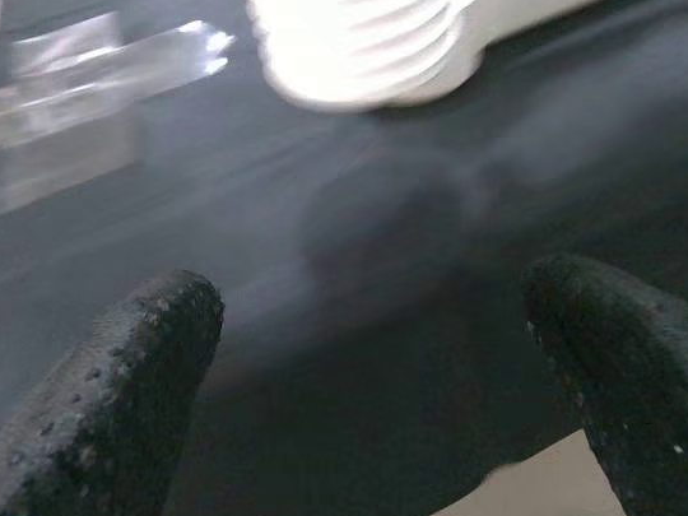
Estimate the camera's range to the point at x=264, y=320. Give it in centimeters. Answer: 16.0 centimeters
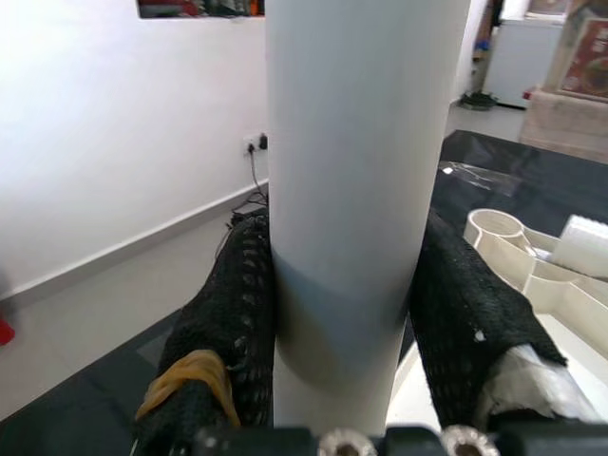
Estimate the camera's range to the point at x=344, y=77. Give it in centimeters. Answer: 5.9 centimeters
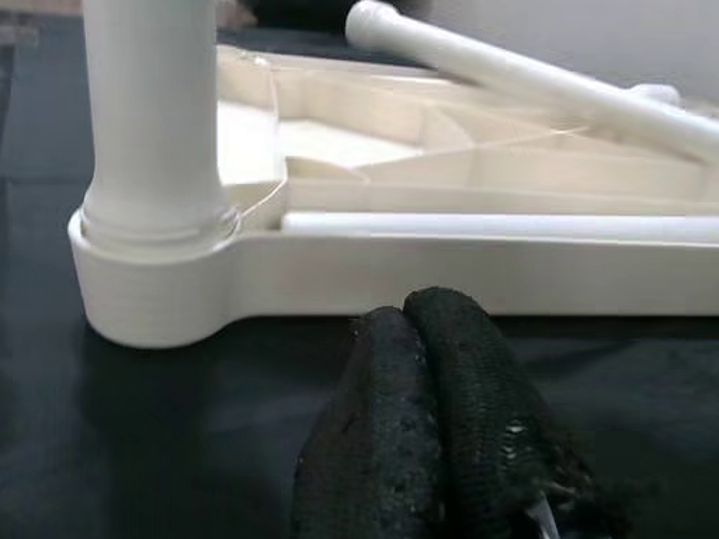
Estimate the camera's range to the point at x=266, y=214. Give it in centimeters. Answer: 20.7 centimeters
